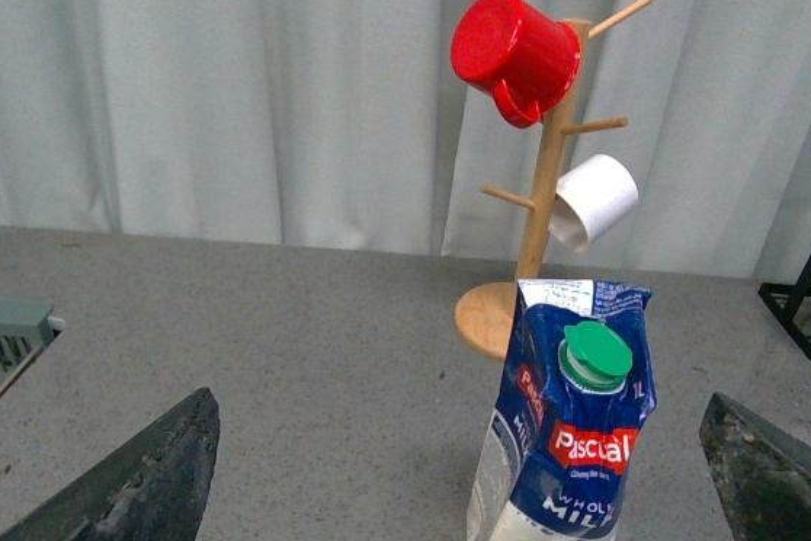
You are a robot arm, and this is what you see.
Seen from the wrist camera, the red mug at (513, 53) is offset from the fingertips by 7 cm right.
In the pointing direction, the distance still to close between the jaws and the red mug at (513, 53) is 34 cm.
